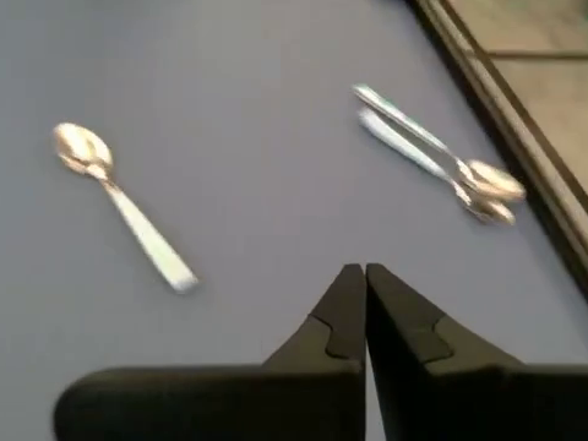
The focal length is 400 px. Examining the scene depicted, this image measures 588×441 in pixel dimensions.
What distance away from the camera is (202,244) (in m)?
0.285

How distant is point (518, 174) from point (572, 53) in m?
2.441

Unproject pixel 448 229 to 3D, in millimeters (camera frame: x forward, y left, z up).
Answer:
(324, -129, -8)

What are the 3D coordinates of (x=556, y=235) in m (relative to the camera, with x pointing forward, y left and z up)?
(0.331, -0.228, -0.013)

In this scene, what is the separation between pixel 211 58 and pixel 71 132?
14.7 centimetres

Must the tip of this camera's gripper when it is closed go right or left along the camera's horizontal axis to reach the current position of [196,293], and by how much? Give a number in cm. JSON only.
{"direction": "left", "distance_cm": 8.1}

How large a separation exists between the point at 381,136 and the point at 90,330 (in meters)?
0.274

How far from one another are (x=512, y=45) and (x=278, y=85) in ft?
7.380

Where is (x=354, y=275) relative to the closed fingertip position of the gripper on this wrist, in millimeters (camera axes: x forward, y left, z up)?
(-12, 3, 5)

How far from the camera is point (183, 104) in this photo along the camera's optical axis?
1.149ft

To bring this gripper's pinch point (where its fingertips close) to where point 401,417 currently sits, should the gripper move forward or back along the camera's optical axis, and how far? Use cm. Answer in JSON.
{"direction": "back", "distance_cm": 3.9}

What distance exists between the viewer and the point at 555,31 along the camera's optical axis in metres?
2.264

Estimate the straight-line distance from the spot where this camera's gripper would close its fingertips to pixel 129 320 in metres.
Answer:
0.189

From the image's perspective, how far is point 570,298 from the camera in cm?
30.6

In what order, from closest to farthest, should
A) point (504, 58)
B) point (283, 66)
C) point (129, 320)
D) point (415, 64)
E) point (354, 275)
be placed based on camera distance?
point (354, 275), point (129, 320), point (283, 66), point (415, 64), point (504, 58)

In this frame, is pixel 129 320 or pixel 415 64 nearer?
pixel 129 320

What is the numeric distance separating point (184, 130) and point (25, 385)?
0.674ft

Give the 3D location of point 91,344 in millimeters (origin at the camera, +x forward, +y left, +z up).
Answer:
(240, 118, -73)

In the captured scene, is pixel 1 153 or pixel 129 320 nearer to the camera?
pixel 129 320

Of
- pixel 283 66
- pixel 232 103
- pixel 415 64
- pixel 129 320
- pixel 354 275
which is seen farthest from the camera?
pixel 415 64

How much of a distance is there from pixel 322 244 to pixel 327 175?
66 millimetres

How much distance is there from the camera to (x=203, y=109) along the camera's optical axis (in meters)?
0.352

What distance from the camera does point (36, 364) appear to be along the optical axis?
0.231 metres

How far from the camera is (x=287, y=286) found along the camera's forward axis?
10.92 inches

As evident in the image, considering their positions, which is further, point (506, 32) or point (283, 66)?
point (506, 32)

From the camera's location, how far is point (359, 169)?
0.343 m

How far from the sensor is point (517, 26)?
221.3cm
